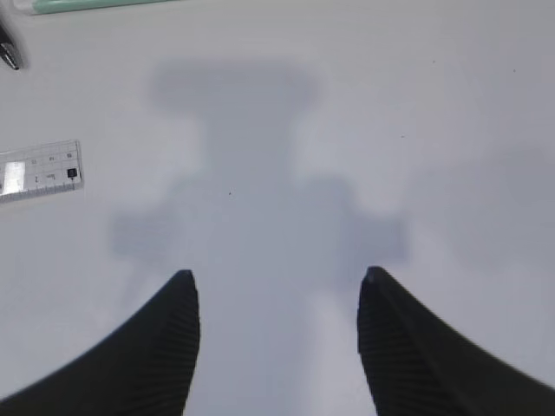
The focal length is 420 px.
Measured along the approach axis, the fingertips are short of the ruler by 5.4 inches.
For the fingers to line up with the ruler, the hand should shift 5.3 inches to the left.
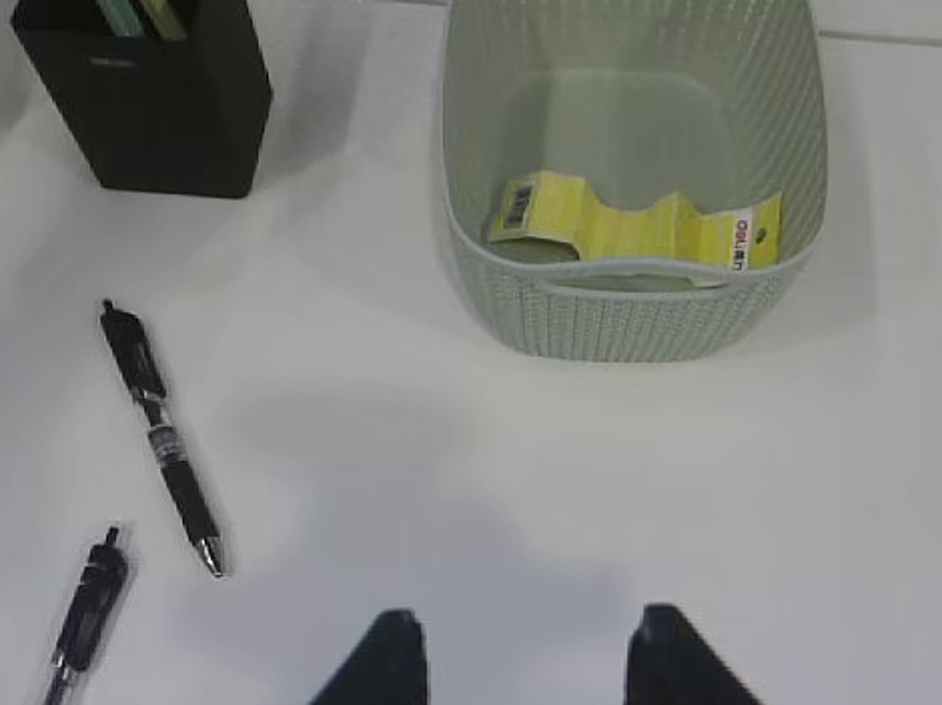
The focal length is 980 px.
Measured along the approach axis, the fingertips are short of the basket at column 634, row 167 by 16.0 inches.
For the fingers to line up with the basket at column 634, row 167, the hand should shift 2.6 inches to the right.
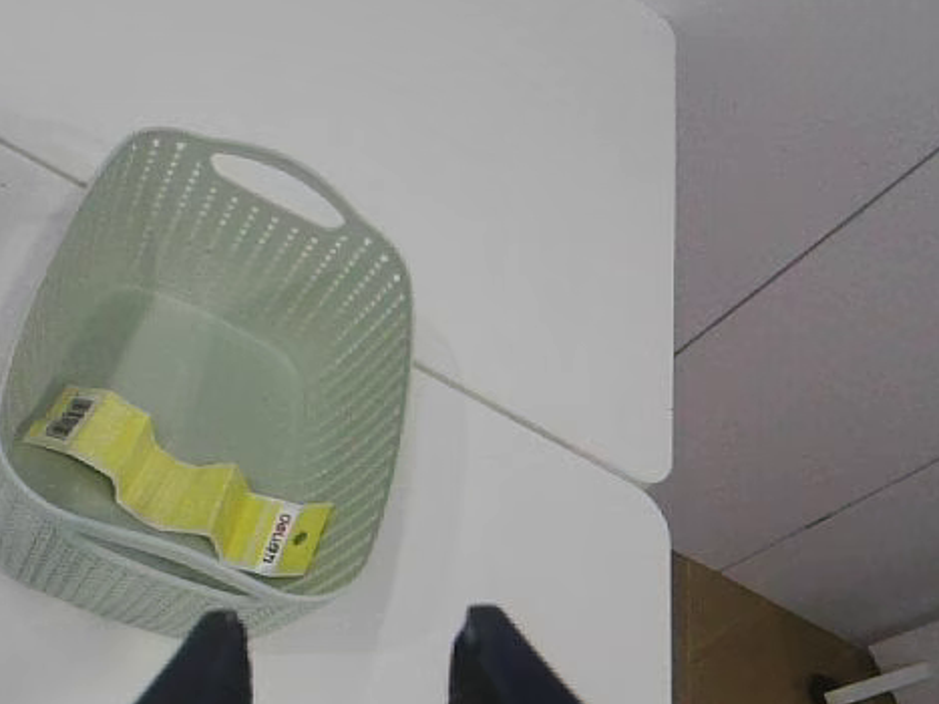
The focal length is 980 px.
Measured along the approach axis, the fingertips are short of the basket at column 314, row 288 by 15.1 inches.
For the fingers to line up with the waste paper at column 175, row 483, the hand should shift 2.9 inches to the left.
